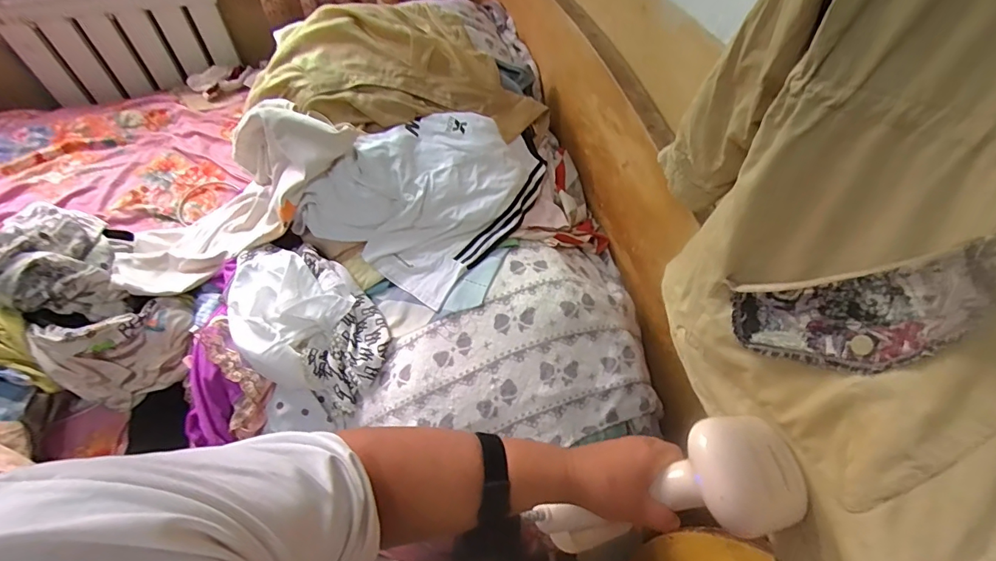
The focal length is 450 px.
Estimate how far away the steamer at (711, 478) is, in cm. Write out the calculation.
Edges: (523, 514), (807, 491)
Real size ≈ 27.3 cm
Size in the image = √((807 − 523)² + (514 − 491)²) = 285 px
Depth = focal length × real size ÷ size in the image = 450 × 27.3 ÷ 285 = 43.1 cm
